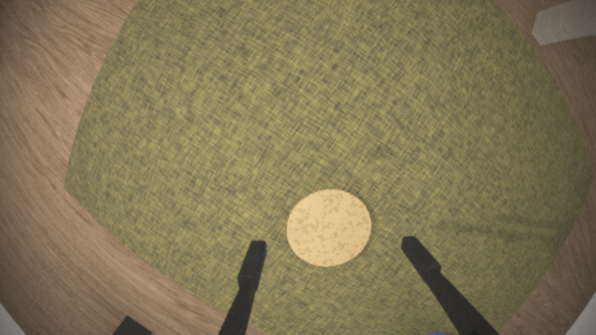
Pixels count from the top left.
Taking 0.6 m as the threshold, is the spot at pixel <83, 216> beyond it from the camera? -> Yep
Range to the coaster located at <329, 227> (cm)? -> 25 cm
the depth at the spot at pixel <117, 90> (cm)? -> 23 cm
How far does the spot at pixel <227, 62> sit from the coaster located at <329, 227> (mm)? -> 198 mm
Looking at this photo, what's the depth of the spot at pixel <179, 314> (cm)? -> 107 cm
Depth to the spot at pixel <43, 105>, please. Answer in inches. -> 33 in
